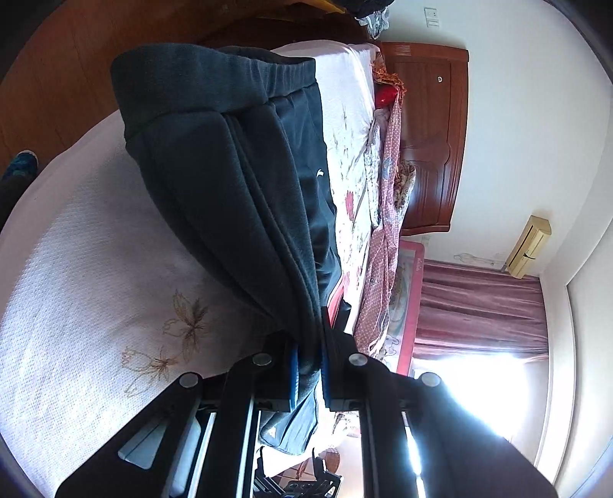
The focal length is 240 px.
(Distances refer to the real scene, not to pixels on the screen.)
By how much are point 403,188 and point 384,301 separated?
0.745 meters

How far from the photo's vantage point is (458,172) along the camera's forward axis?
1.565m

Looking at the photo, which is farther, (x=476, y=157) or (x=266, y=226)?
(x=476, y=157)

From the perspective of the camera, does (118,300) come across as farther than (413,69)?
No

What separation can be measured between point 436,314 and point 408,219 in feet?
3.450

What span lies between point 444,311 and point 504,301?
789mm

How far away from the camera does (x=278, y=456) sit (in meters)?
0.370

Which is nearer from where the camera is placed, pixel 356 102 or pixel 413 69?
pixel 356 102

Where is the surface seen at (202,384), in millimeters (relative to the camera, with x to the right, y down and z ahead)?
(-33, 40, 61)

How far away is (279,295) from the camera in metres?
0.094

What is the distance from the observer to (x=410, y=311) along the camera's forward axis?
175.1 cm

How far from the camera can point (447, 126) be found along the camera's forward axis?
1302 millimetres

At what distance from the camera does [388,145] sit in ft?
3.326

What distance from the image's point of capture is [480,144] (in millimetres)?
1311

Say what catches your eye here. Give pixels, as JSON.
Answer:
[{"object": "bed", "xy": [77, 268]}]

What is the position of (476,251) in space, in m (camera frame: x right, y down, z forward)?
(1.892, -0.071, 2.141)

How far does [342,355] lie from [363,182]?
2.564 feet

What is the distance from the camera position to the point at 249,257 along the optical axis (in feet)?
0.289
